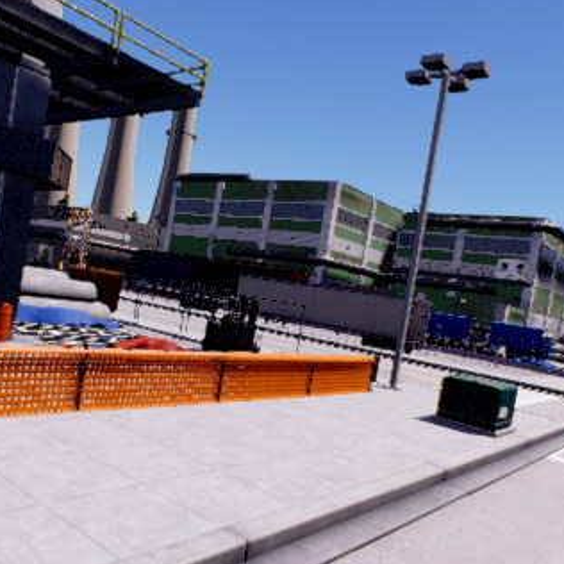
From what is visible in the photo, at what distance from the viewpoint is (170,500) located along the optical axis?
5909mm

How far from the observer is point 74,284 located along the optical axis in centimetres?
2197

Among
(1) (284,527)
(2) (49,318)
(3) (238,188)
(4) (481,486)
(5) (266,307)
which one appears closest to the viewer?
(1) (284,527)

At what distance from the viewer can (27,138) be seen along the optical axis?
570 inches

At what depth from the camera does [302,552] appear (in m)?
5.73

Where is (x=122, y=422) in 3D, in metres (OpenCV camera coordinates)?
(-2.51, 2.20, 8.64)

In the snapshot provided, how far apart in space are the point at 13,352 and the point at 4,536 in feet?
12.4

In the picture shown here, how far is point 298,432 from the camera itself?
10058 millimetres

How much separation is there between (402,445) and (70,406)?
592cm

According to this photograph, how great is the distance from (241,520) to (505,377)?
27.8 meters

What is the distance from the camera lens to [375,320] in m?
38.5

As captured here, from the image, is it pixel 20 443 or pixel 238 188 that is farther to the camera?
pixel 238 188

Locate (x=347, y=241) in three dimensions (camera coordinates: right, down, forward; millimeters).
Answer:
(6870, -4206, 63544)

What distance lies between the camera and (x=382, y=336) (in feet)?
125

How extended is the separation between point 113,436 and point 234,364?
4175 millimetres

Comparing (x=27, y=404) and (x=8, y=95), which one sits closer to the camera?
(x=27, y=404)

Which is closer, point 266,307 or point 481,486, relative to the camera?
point 481,486

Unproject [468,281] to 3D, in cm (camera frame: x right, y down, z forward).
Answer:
(2104, 11, 6754)

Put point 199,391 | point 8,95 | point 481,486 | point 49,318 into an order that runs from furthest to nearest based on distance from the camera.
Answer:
point 49,318 → point 8,95 → point 199,391 → point 481,486

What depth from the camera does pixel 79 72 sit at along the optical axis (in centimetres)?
1527

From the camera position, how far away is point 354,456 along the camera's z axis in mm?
9154

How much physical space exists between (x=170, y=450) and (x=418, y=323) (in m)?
31.4

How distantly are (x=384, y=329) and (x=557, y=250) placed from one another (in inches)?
1622
